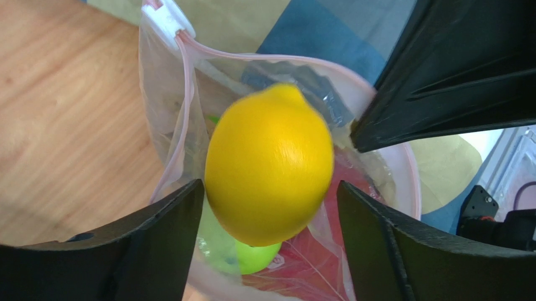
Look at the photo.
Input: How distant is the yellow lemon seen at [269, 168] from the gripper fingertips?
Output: 31 millimeters.
